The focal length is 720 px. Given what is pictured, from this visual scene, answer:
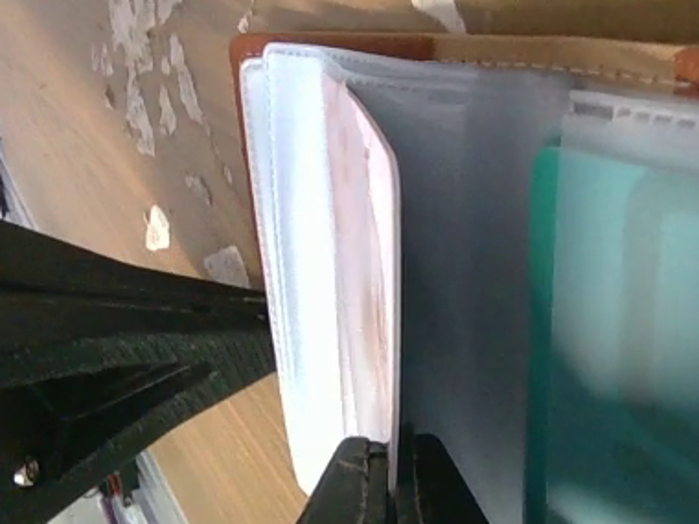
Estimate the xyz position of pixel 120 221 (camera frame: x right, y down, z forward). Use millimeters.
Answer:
(-94, -17, 302)

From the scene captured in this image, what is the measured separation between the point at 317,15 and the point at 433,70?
3.8 centimetres

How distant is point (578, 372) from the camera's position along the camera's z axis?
0.272 ft

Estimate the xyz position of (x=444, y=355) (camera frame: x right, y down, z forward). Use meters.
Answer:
(0.014, 0.014, 0.108)

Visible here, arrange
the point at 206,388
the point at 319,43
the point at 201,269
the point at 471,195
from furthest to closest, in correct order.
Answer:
the point at 201,269 > the point at 206,388 > the point at 319,43 > the point at 471,195

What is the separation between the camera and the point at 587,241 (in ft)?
0.254

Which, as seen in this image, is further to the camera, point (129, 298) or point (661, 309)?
point (129, 298)

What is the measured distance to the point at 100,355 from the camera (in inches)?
5.85

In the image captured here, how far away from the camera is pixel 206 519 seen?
0.298m

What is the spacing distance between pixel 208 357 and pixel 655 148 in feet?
0.369

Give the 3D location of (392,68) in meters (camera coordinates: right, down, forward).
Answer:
(0.006, -0.028, 0.102)

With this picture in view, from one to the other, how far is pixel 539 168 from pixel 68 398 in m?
0.138

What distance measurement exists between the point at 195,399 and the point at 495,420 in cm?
8.6

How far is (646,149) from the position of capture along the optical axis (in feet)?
0.224

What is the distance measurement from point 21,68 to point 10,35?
29 mm

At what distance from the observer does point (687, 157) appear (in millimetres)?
64

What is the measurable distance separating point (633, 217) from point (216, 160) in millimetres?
134

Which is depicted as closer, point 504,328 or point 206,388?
point 504,328

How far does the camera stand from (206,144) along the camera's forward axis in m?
0.190

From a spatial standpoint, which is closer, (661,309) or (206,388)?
(661,309)

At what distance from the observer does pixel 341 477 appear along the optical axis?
3.11 inches

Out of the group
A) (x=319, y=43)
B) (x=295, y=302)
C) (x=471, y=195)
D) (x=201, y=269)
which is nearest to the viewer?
(x=471, y=195)

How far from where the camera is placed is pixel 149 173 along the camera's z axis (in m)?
0.244
